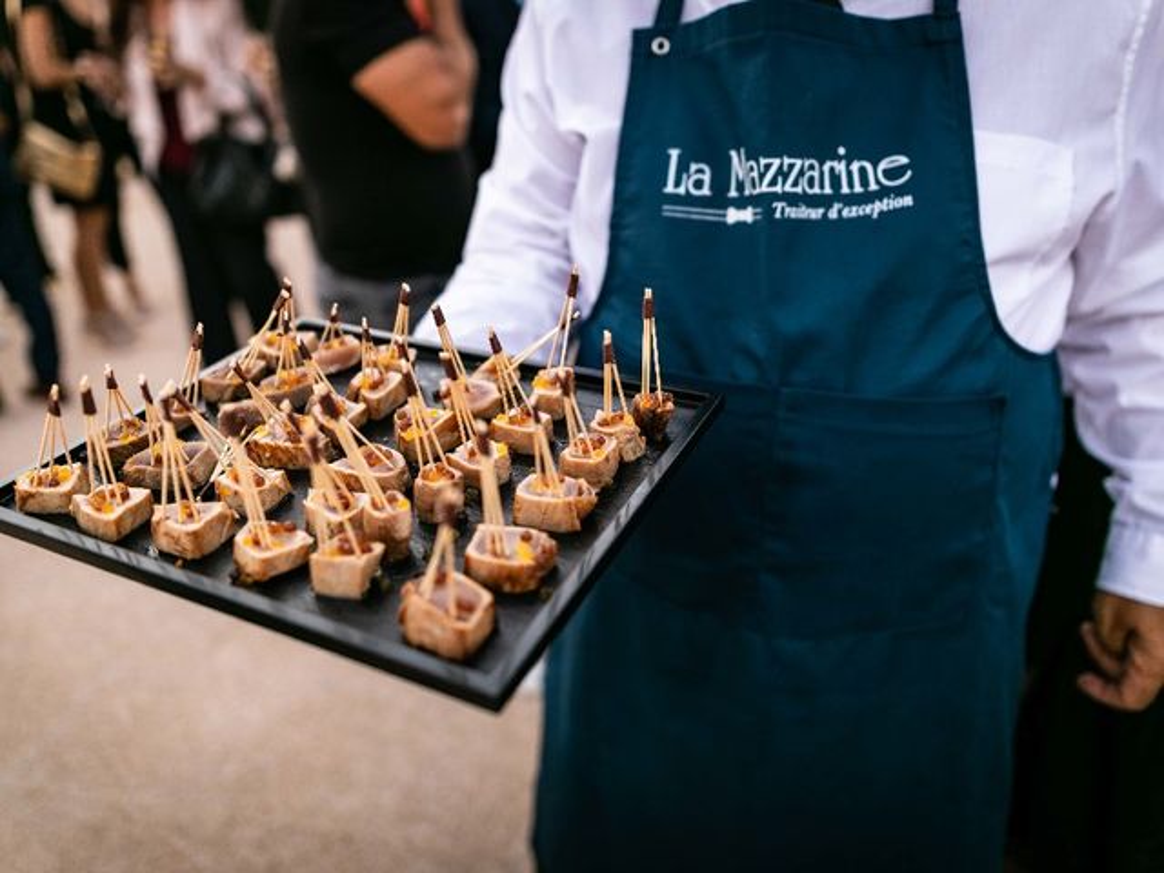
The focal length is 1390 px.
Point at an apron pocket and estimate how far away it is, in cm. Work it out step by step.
Pixel: (881, 511)
Edge pixels: (804, 637), (948, 399)
Apparent size = √((948 - 804)² + (637 - 399)²) = 278 px
Actual size ≈ 19.8 cm
Distance = focal length × actual size / apparent size = 1390 × 19.8 / 278 = 99.0 cm
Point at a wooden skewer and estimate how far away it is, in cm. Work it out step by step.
Pixel: (490, 493)
Edge pixels: (481, 424), (499, 553)
Apparent size = √((499 - 481)² + (553 - 424)²) = 130 px
Actual size ≈ 7.7 cm
Distance = focal length × actual size / apparent size = 1390 × 7.7 / 130 = 82.3 cm
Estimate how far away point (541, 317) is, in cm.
110.8
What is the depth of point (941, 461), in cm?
96.5
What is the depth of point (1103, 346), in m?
0.98
